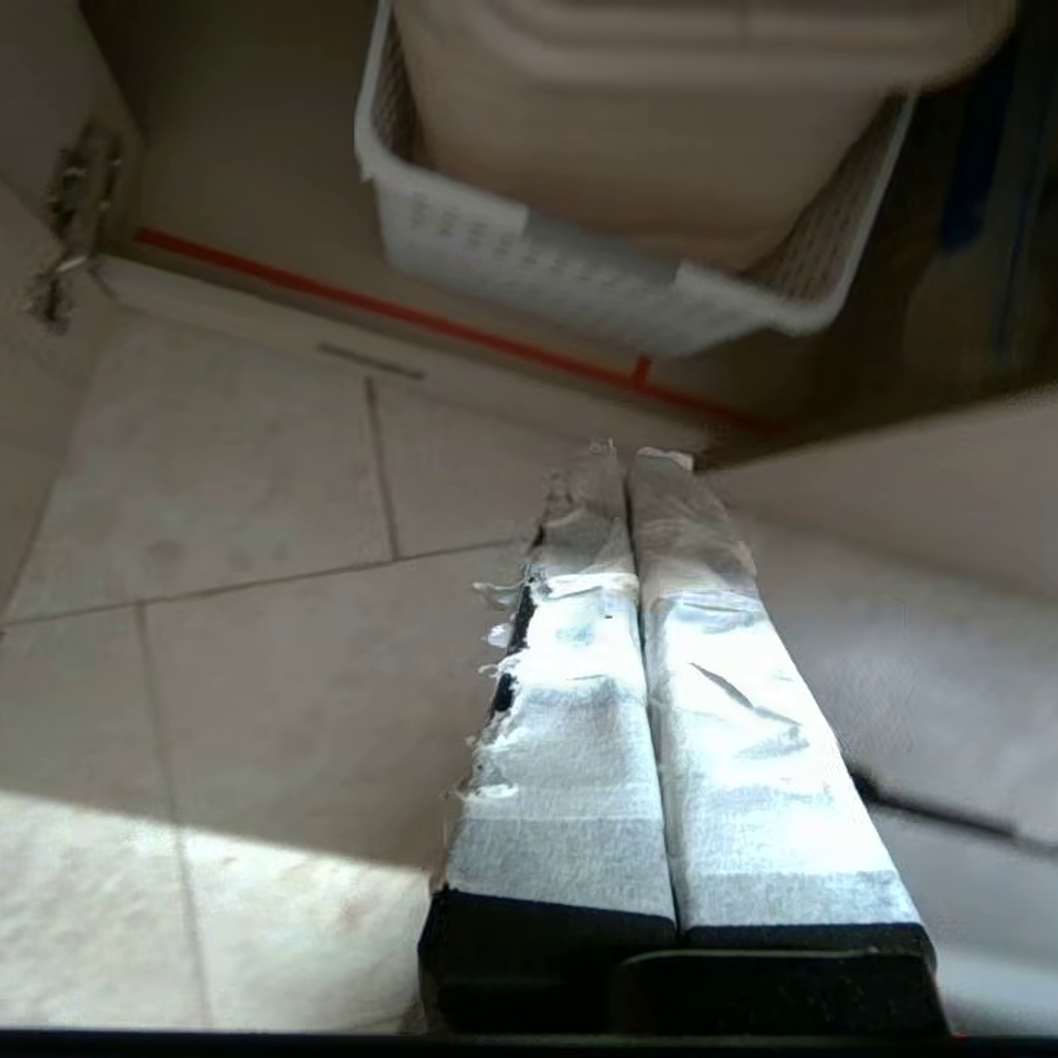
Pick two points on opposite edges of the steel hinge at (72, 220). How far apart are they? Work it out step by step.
True size ≈ 10.7 cm
Edges: (42, 321), (100, 129)
Size in the image = √((100 - 42)² + (321 - 129)²) = 201 px
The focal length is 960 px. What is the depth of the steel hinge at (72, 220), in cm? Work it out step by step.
Depth = focal length · true size / size in the image = 960 · 10.7 / 201 = 51.1 cm
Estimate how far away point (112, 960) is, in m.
0.666
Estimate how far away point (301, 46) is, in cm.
62.5
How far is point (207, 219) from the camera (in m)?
0.610
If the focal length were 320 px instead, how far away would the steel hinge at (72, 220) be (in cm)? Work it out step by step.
Depth = focal length · true size / size in the image = 320 · 10.7 / 201 = 17.0 cm
